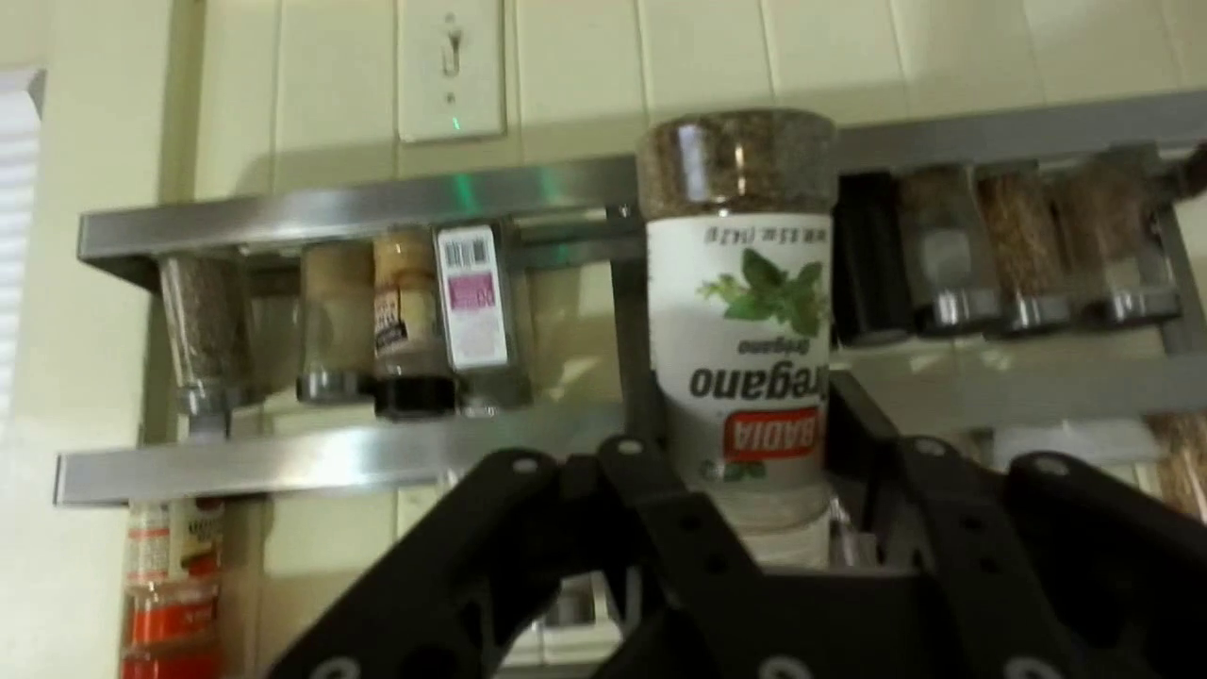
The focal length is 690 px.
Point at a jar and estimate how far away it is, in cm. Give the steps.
Location: (735, 166)
Edge pixels: (734, 110), (751, 530)
Span in the image = √((751 - 734)² + (530 - 110)²) = 420 px
Actual span ≈ 8.6 cm
Distance from the camera = focal length × actual span / span in the image = 690 × 8.6 / 420 = 14.1 cm
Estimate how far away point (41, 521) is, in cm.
40.9
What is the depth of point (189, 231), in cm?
34.9
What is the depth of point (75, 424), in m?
0.417
